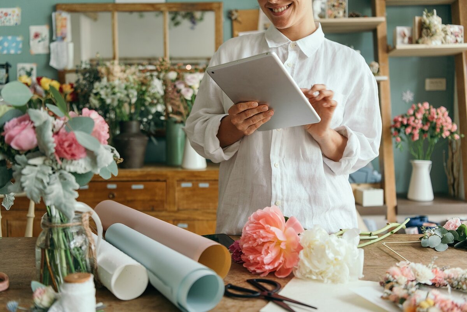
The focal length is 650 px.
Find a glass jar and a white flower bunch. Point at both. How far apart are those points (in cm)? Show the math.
Glass jar: pixel (61, 251), depth ≈ 116.0 cm
White flower bunch: pixel (329, 256), depth ≈ 122.2 cm
Gap across the image ≈ 48.8 cm
Depth gap = 122.2 - 116.0 = 6.2 cm
Straight-line distance = √(gap across the image² + depth gap²) = √(48.8² + 6.2²) = 49.2 cm
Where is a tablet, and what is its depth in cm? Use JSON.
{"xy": [265, 89], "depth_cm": 152.2}
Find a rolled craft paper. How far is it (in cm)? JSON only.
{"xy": [167, 236], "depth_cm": 131.4}
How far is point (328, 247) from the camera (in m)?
1.229
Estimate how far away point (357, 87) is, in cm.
179.6
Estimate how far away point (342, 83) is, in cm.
179.7
